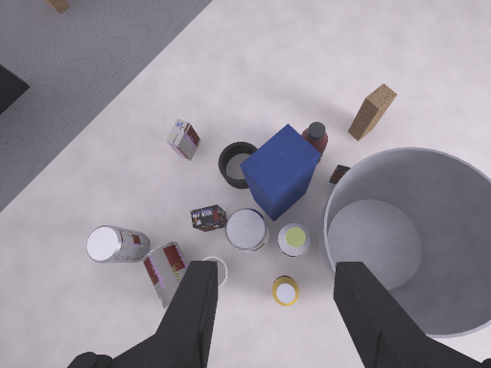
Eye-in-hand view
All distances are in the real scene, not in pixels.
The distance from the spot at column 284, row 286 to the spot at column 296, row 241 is 90 mm.
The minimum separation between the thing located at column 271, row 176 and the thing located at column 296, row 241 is 29 mm.
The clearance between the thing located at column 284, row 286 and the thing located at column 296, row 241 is 37 mm.
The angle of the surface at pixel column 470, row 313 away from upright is 2 deg.
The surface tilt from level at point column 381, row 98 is 1 deg.
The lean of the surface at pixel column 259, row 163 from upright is 90 deg.
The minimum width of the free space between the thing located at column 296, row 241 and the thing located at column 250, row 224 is 20 mm.
